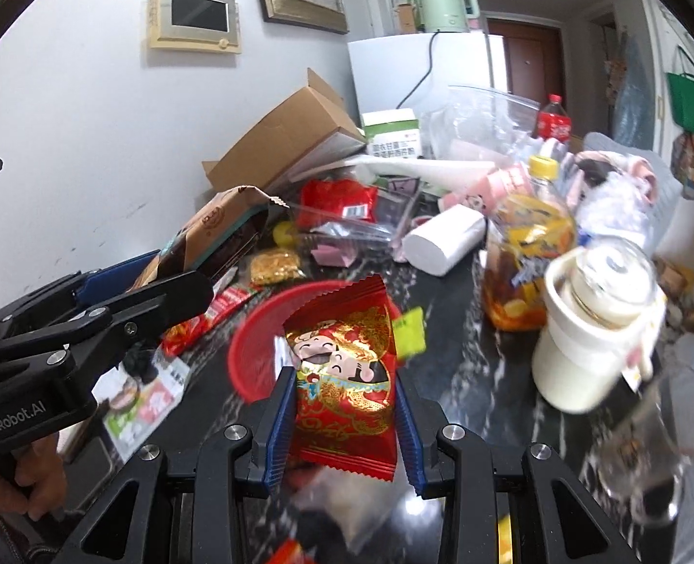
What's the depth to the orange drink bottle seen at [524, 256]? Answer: The camera is 25.3 centimeters from the orange drink bottle seen at [524, 256].
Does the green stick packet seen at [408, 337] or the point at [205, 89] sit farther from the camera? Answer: Looks like the point at [205, 89].
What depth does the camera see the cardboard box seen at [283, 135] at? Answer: Close to 40.2 centimeters.
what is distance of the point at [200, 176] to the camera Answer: Roughly 50.3 centimeters.
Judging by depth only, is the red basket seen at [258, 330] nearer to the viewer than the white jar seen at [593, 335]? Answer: no
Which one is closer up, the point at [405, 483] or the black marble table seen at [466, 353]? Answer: the point at [405, 483]
